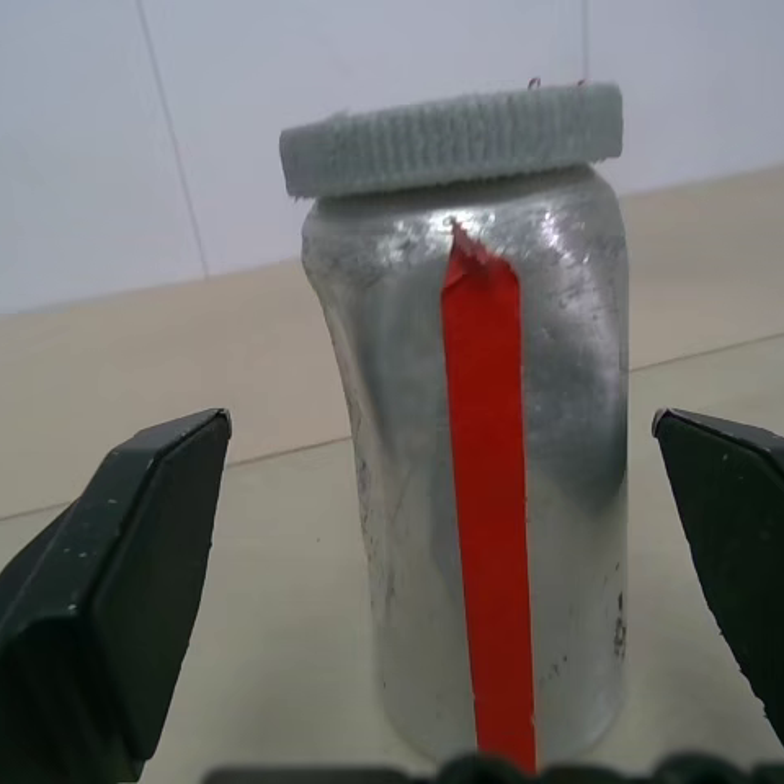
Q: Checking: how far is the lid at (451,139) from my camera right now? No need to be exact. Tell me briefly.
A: The camera is separated from the lid at (451,139) by 8 cm.
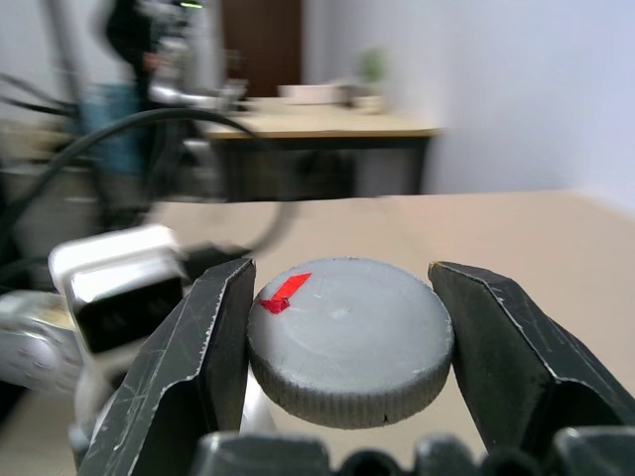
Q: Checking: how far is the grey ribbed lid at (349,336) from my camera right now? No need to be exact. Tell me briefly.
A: The camera is separated from the grey ribbed lid at (349,336) by 8 cm.
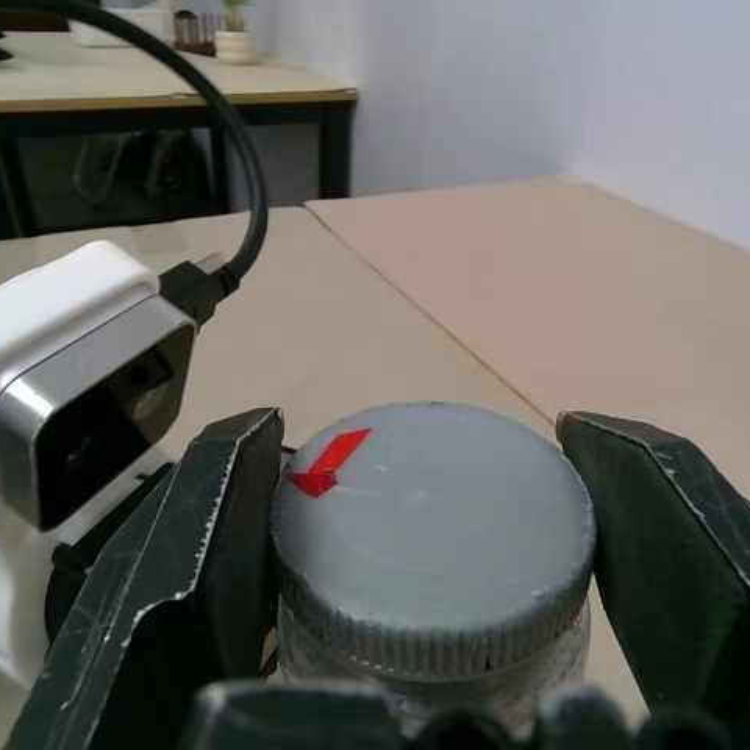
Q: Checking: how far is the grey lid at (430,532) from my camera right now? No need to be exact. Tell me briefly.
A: The camera is separated from the grey lid at (430,532) by 8 cm.
